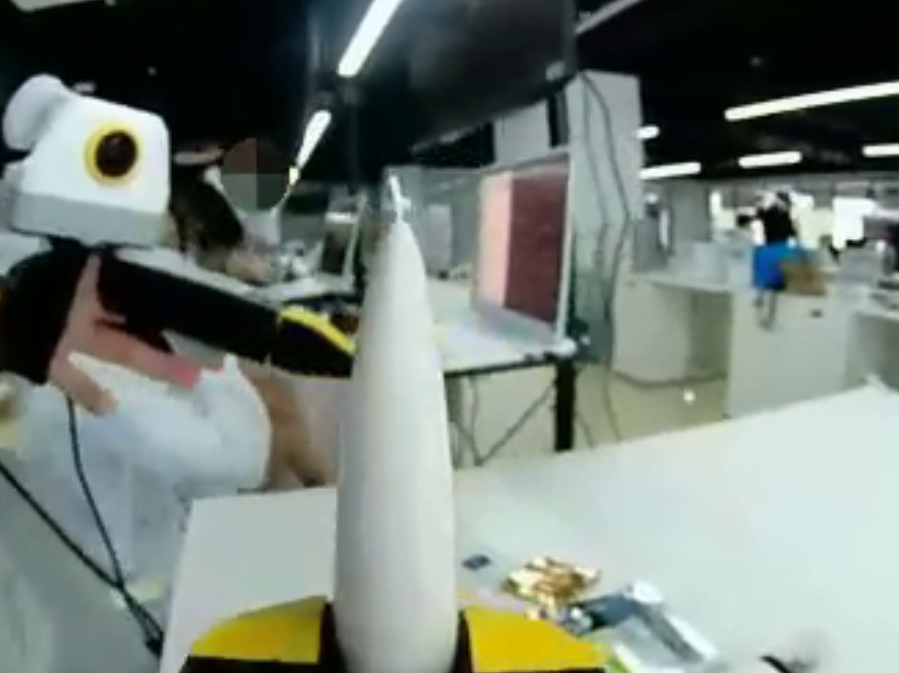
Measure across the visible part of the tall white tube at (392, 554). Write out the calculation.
Real size: about 2.1 cm
Opposite edges: (335, 554), (456, 554)
Size in the image = 456 - 335 = 121 px
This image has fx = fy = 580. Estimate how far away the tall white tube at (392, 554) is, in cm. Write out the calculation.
Depth = focal length * real size / size in the image = 580 * 2.1 / 121 = 10.1 cm
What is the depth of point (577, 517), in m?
0.54
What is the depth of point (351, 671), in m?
0.09
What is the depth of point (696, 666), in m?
0.30
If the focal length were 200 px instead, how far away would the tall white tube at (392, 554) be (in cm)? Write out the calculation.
Depth = focal length * real size / size in the image = 200 * 2.1 / 121 = 3.5 cm
